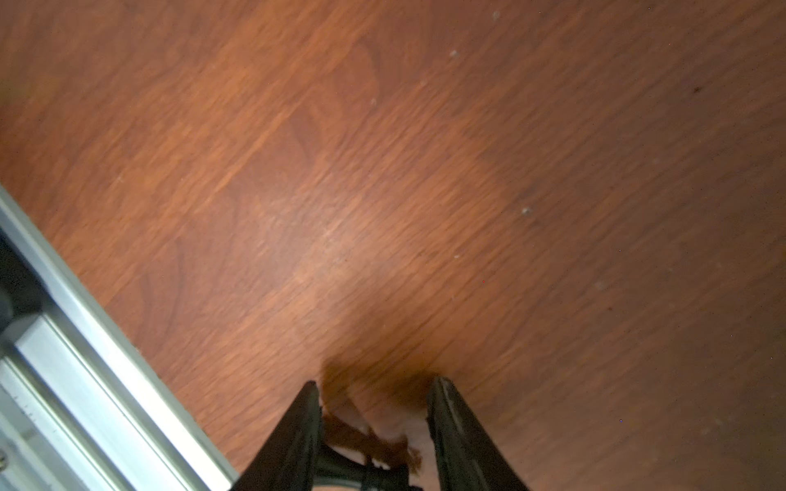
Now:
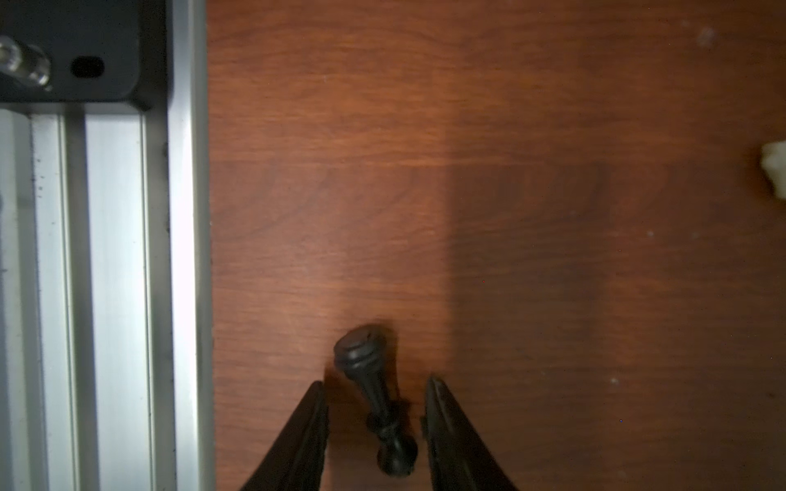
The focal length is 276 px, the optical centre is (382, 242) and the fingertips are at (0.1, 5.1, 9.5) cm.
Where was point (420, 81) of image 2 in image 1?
[179, 116]
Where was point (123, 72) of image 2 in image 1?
out of view
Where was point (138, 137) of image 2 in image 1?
[52, 331]
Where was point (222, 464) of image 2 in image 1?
out of view
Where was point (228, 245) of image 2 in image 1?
[160, 355]
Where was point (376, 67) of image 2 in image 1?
[144, 136]
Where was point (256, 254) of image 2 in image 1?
[180, 346]
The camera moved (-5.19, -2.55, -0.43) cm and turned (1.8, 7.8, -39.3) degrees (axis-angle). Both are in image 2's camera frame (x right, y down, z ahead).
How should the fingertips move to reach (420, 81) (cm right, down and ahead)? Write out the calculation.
Match in image 1: (179, 116)
Lens distortion: small
Corrected for the turn = (179, 116) rotated by (-1.8, -7.8, 39.3) degrees = (261, -3)
Disparity in x = 261 - 420 = -159 px
Pixels from centre = 261 - 382 = -121 px
Depth = (focal length · move right - pixels from centre · move ahead) / disparity = (276 · (-5.19) - (-121) · (-0.43)) / (-159) = (-1432.44 - 52.03) / (-159) = -1484.47 / (-159) = 9.3 cm
Right of the camera ≈ 1.3 cm
Down from the camera ≈ -5.1 cm
Offset = (right, down, depth) - fingertips = (1.3, -5.1, 9.3) - (0.1, 5.1, 9.5) = (1.2, -10.2, -0.2) cm
Would the fingertips close on that exact spot? no
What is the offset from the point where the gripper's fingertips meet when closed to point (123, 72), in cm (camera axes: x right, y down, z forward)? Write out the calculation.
Match in image 1: out of view, so can't triangulate
Estimated depth ≈ 8.5 cm
Right of the camera ≈ -8.0 cm
Down from the camera ≈ -4.9 cm
Offset = (right, down, depth) - fingertips = (-8.0, -4.9, 8.5) - (0.1, 5.1, 9.5) = (-8.1, -10.0, -1.0) cm
Would the fingertips close on that exact spot? no
